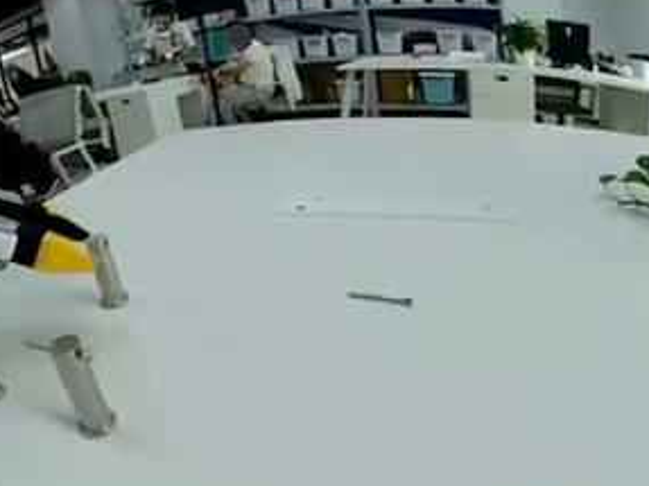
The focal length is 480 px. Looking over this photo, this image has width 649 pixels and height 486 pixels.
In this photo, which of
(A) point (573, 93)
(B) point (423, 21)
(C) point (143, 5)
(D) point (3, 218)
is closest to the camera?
(D) point (3, 218)

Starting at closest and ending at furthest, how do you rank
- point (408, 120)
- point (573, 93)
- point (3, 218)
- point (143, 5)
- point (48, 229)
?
point (3, 218) → point (48, 229) → point (408, 120) → point (573, 93) → point (143, 5)

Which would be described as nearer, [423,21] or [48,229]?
[48,229]

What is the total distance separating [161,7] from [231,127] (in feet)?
16.343

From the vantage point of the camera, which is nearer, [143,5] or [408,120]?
[408,120]

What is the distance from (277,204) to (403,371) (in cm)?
34.0

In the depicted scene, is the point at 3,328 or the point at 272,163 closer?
the point at 3,328

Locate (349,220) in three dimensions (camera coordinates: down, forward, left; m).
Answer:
(-0.025, 0.528, -0.028)

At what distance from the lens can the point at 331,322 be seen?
352 millimetres

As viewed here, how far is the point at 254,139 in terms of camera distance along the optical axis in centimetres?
97.5

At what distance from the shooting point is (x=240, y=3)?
11.792ft

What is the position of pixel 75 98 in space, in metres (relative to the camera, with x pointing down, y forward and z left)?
(-0.923, 2.512, 1.426)

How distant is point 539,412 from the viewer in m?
0.255

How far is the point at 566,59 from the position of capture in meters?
2.995

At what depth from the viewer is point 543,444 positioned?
0.232 metres

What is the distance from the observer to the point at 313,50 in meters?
5.046

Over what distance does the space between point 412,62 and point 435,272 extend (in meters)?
2.896

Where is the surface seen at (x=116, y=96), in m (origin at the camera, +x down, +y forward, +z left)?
(-1.154, 3.247, 1.489)

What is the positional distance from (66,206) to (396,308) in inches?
23.10

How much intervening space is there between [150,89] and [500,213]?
129.30 inches

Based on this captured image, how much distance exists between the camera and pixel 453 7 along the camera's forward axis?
4.449 meters

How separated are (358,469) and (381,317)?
14.2 cm

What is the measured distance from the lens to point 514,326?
0.333 metres
